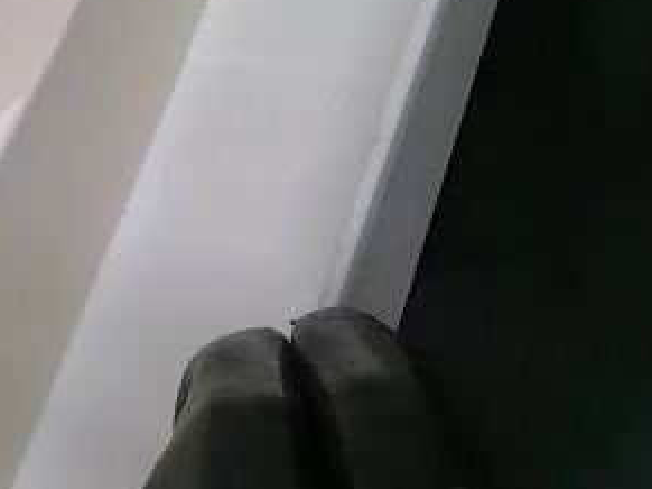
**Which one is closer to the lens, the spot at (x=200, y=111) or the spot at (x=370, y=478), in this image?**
The spot at (x=370, y=478) is closer.

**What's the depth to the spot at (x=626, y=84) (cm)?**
Looks like 15.0 centimeters.

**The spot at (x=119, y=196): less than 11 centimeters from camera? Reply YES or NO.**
NO

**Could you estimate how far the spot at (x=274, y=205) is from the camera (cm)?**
I'd say 14.9 centimeters.

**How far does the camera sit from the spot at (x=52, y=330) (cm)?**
It's 14.1 centimeters away.

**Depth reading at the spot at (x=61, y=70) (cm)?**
Around 14.7 centimeters.

